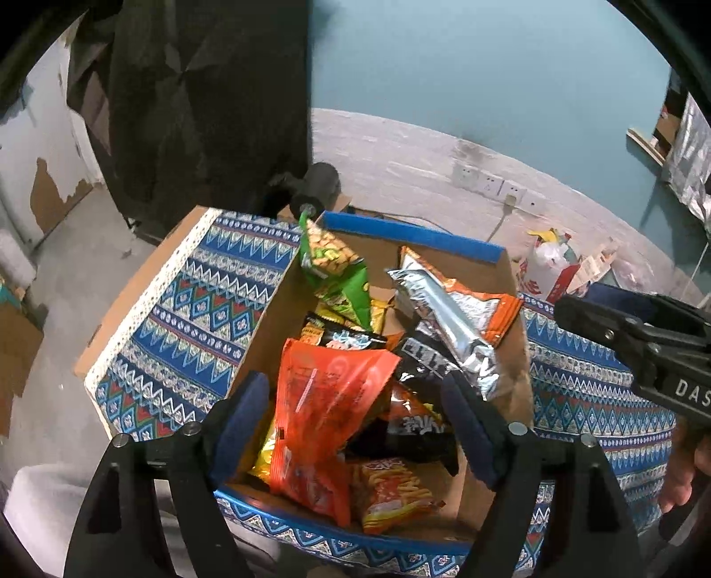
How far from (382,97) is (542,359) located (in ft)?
2.615

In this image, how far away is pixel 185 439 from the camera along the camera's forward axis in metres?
0.064

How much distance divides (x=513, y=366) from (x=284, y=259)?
33.9 cm

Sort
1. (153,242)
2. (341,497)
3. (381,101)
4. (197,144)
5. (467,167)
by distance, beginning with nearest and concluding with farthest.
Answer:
(341,497)
(197,144)
(381,101)
(467,167)
(153,242)

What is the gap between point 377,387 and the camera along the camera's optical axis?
0.184 m

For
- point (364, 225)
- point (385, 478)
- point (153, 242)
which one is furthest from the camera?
point (153, 242)

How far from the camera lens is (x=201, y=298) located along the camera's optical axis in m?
0.359

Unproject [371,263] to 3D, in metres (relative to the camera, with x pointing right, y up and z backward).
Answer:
(0.023, 0.047, -0.353)

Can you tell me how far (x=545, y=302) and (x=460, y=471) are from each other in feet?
0.978

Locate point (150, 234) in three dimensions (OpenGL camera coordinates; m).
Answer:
(-0.842, 0.271, -0.879)

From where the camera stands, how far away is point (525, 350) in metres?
0.196

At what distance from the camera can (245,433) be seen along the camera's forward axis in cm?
8.4

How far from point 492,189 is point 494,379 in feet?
2.630

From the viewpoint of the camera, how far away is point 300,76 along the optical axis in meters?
0.590

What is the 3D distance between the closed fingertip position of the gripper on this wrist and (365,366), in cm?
6.0

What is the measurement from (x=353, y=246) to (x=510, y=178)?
27.71 inches

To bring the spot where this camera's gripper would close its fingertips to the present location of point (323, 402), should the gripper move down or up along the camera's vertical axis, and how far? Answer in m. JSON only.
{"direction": "down", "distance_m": 0.037}

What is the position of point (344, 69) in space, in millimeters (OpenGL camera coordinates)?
(-28, 699, -607)

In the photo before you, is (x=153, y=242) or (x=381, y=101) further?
(x=153, y=242)

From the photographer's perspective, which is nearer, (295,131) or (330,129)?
(295,131)

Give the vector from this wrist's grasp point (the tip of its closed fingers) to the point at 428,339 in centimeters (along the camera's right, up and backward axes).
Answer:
(6.1, 0.2, -8.4)

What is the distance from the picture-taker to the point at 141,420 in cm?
22.8

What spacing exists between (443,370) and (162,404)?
0.308 metres

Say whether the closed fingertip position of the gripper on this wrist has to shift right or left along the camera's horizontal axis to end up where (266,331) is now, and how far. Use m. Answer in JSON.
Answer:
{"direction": "left", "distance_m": 0.074}

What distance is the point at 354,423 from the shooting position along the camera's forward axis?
0.585 ft

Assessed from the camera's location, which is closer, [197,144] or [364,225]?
[364,225]

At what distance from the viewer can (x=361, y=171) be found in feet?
2.924
